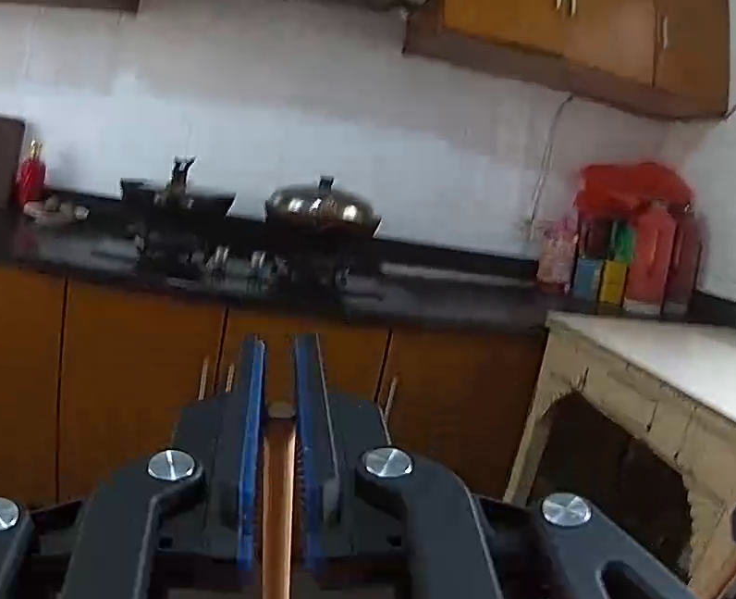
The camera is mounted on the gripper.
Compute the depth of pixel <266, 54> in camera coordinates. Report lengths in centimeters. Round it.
roughly 163 centimeters

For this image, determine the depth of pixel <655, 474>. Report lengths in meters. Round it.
roughly 1.29 meters

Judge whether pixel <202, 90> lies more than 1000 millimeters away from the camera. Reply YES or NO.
YES

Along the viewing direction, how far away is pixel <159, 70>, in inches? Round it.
roughly 62 inches

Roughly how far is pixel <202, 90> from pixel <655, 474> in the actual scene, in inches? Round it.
roughly 67 inches

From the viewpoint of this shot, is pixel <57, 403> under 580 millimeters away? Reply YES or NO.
NO

